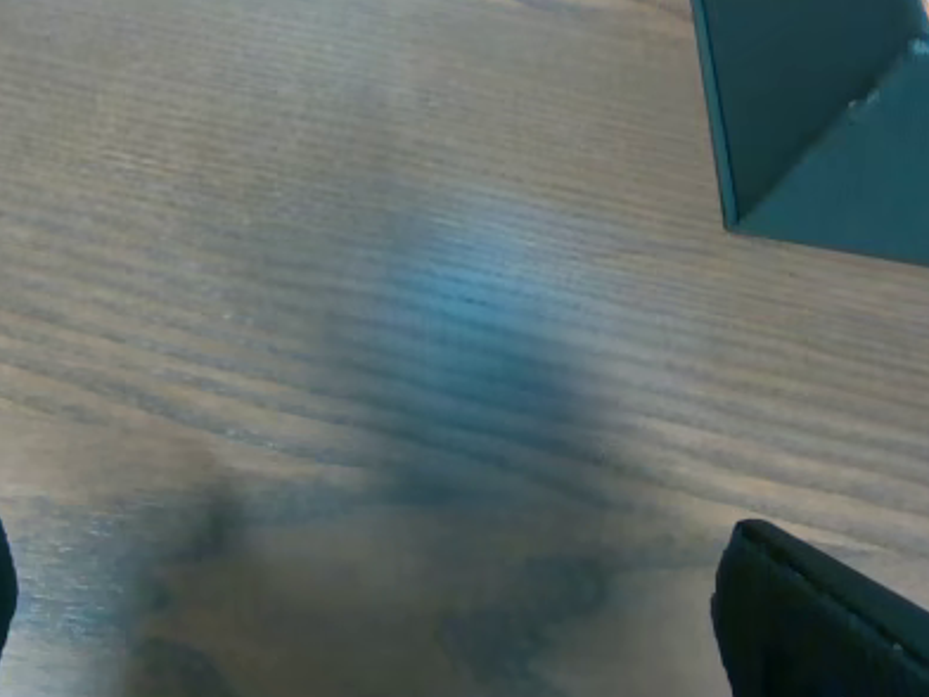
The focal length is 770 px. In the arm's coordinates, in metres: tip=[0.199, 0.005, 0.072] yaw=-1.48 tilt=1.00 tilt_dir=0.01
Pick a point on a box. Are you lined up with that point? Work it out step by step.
Box: at (913, 145)
Where the gripper would land, going straight down: (302, 640)
Offset right in the image ≈ 0.147 m
Offset up in the image ≈ 0.113 m
Image right, in the arm's axes = (cos(yaw), sin(yaw)) = (cos(-1.48), sin(-1.48)) = (0.091, -0.996)
Image up, in the arm's axes = (-sin(yaw), cos(yaw)) = (0.996, 0.091)
Move = offset right · image right + offset up · image up = 0.147 · (0.091, -0.996) + 0.113 · (0.996, 0.091) = (0.126, -0.136) m
New position = tip + move = (0.199, 0.005) + (0.126, -0.136) = (0.325, -0.131) m
Distance to move = √(0.126² + (-0.136)²) = 0.185 m
Lined up (within 0.02 m)? 0.185 ≥ 0.02, so no
